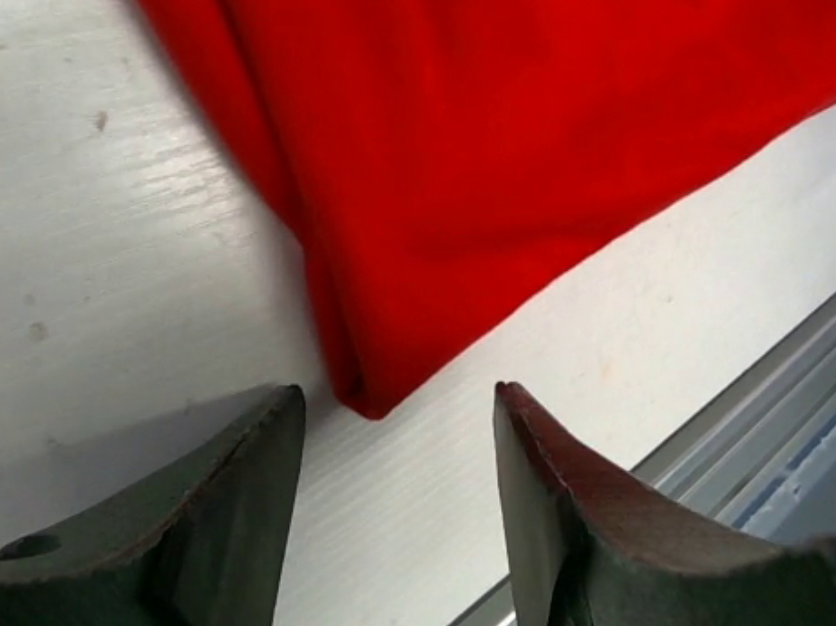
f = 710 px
How far should the hand move laterally to line up with the red cloth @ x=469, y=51?
-> 15mm to the right
Report the distance the red cloth lies ahead of the fingertips along the gripper's heading.
A. 159mm
B. 87mm
C. 26mm
D. 47mm
-> D
